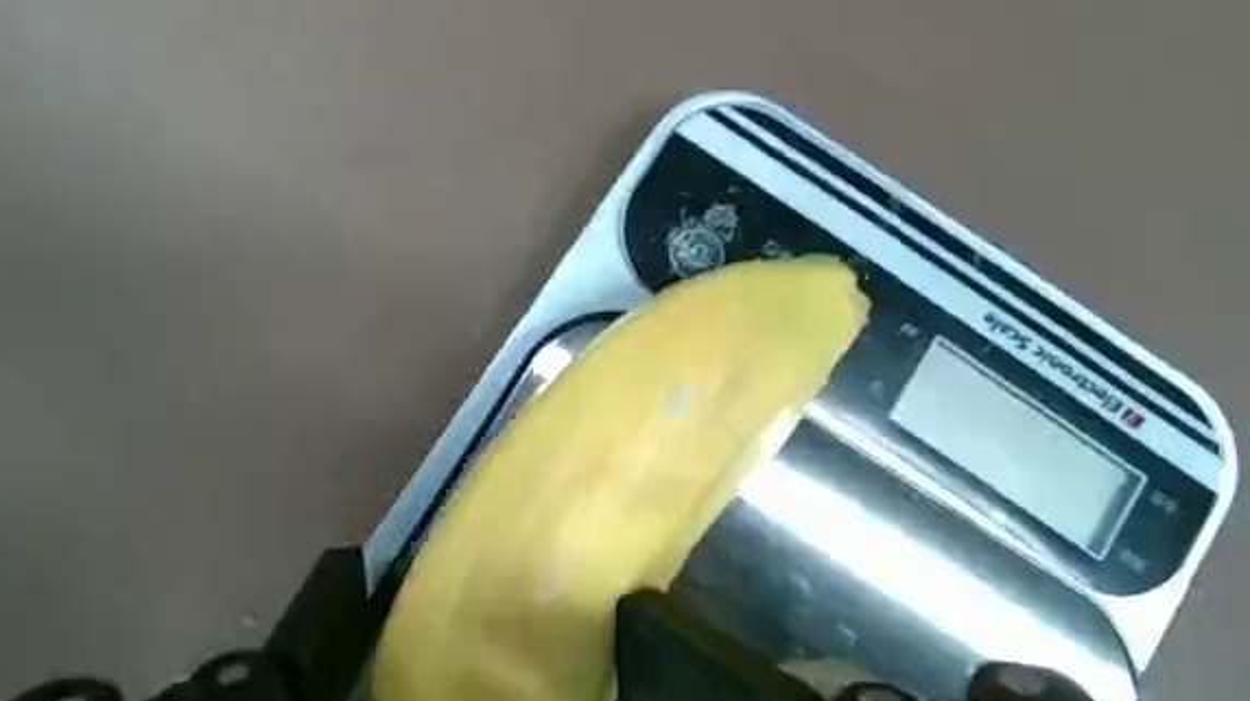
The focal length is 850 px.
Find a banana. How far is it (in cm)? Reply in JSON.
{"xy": [615, 498], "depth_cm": 13.0}
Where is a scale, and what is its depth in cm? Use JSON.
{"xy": [991, 413], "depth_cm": 17.7}
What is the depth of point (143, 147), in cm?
19.3
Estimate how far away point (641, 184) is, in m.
0.183
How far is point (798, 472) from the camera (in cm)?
16.9
